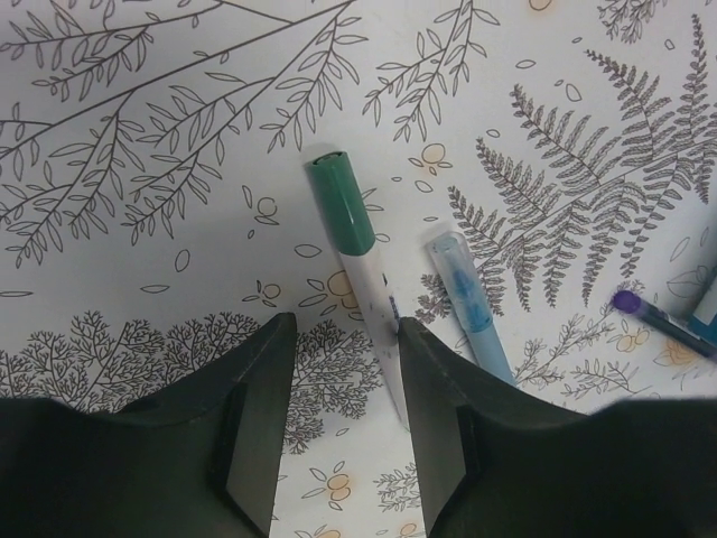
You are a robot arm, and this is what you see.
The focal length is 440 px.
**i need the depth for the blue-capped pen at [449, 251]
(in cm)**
14.9

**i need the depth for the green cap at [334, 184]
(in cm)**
13.1

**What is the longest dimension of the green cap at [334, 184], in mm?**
33

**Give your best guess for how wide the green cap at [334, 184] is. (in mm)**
13

